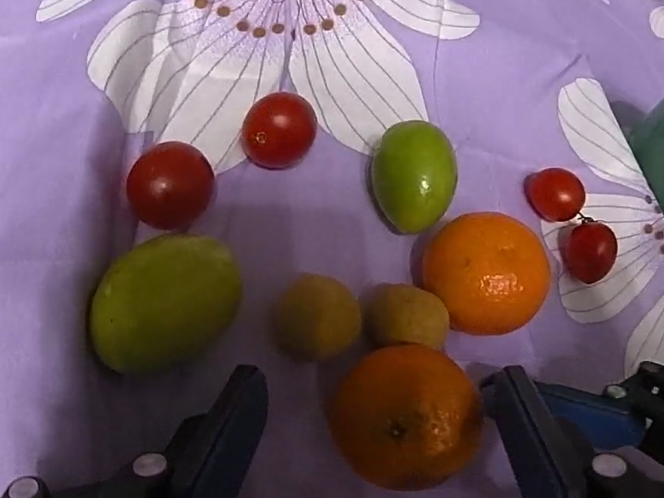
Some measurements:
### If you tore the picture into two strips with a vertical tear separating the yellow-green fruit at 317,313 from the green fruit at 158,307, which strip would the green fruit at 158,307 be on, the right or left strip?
Left.

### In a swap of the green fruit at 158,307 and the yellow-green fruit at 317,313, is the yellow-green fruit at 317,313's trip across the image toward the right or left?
Left.

